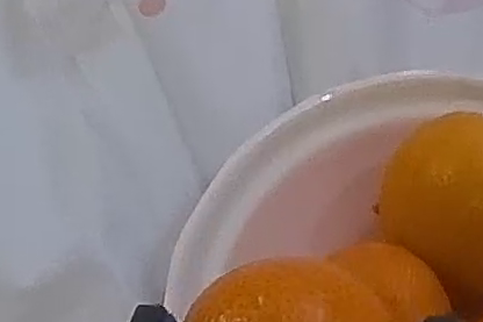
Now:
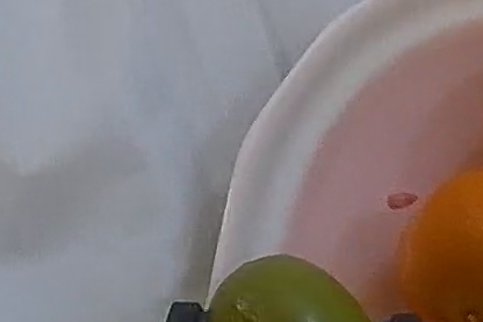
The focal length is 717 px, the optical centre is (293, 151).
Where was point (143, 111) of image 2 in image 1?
[105, 235]
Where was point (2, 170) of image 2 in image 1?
[8, 287]
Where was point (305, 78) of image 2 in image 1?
[218, 198]
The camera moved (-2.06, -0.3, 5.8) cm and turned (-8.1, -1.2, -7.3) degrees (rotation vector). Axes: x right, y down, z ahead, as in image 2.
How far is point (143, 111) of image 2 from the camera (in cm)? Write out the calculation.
Match in image 1: (105, 235)
Lens distortion: too large to triangulate
Depth by eye ≈ 16.0 cm
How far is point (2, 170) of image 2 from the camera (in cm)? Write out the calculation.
Match in image 1: (8, 287)
Lens distortion: too large to triangulate
Depth by eye ≈ 14.8 cm
